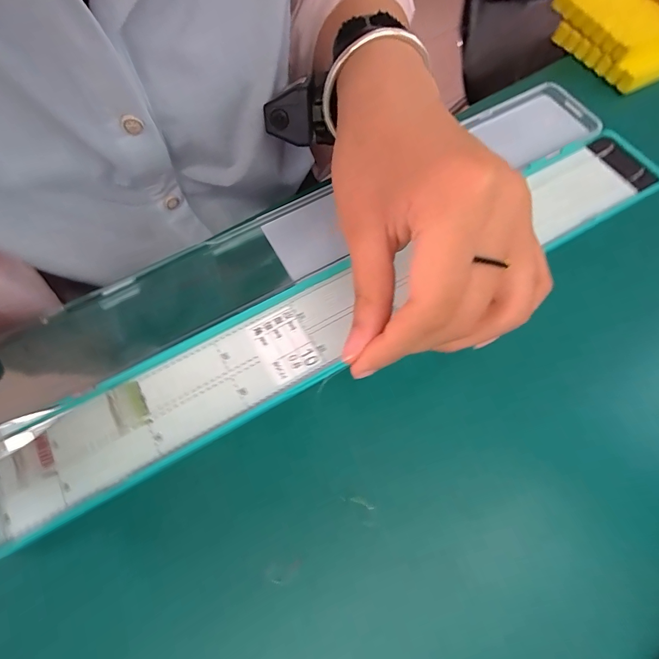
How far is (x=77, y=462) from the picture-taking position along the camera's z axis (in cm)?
19.8

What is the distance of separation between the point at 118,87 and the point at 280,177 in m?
0.154

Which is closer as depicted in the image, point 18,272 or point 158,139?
point 158,139

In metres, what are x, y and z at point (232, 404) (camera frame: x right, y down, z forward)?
(-0.054, 0.041, 0.205)

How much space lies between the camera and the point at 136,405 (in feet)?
0.672

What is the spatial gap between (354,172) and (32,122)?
0.528 feet

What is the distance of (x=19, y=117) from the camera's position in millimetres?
171

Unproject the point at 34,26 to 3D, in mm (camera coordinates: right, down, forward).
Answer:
(-122, -125, 145)

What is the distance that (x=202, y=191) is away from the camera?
0.301m

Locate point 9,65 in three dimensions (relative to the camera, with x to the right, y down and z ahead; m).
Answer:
(-0.140, -0.115, 0.154)

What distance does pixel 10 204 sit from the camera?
0.196 meters

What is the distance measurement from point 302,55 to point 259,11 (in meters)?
0.099

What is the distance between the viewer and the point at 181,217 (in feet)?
0.982

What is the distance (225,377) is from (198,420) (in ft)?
0.087

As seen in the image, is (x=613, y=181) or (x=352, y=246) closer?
(x=352, y=246)

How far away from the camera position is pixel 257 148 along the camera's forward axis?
0.277 metres

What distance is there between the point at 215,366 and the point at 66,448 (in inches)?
3.53

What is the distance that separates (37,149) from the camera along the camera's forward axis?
186 mm

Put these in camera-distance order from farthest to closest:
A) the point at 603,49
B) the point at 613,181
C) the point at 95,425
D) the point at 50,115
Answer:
the point at 603,49
the point at 613,181
the point at 95,425
the point at 50,115

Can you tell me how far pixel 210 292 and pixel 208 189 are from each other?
5.06 inches

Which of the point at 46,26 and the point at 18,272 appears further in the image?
the point at 18,272

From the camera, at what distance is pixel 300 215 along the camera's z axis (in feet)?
0.801

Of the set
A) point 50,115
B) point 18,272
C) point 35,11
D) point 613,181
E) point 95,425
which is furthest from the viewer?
point 613,181
